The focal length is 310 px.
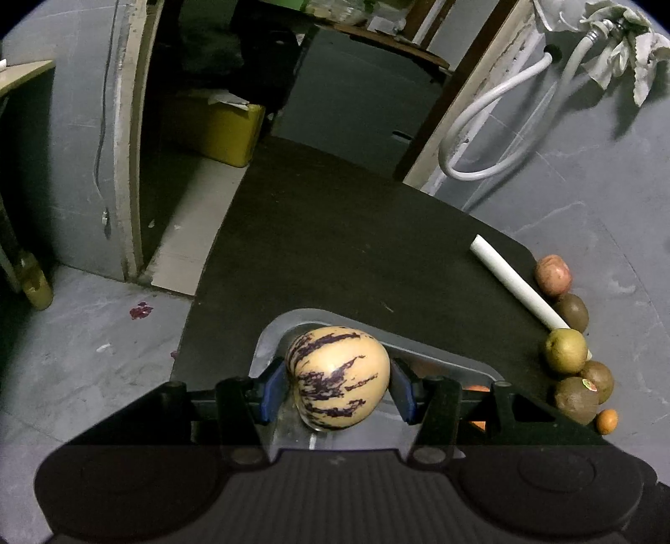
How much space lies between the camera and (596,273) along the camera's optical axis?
34.8 cm

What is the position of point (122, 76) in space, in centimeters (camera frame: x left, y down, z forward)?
(46.1, -45.6, 42.1)

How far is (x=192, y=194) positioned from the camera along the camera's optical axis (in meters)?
1.271

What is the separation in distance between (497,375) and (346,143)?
37.07 inches

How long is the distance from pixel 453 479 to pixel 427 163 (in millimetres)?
727

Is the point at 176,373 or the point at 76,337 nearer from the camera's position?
the point at 176,373

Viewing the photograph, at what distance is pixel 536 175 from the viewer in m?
0.497

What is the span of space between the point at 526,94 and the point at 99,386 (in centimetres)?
131.9

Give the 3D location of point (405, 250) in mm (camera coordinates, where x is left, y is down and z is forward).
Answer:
(-68, -40, 306)

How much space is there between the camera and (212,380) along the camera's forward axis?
15.8 centimetres

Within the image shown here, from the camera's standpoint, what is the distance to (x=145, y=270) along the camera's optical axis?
3.128 feet

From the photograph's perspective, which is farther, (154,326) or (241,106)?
(241,106)

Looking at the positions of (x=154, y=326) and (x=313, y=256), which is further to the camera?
(x=154, y=326)

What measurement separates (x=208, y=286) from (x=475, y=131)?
25.09 inches

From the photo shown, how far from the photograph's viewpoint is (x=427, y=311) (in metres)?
0.264

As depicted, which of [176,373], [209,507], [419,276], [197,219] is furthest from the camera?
[197,219]

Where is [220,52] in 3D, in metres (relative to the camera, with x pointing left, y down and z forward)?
(0.521, -1.048, 1.003)

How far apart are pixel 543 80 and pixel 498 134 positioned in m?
0.176

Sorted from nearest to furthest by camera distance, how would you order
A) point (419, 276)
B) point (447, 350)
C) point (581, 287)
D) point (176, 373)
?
point (176, 373) → point (447, 350) → point (419, 276) → point (581, 287)

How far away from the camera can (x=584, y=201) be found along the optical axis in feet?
1.253

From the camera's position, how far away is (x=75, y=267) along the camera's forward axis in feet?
2.737

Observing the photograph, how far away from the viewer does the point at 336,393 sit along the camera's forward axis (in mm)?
129

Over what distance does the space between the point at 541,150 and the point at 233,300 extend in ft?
2.074
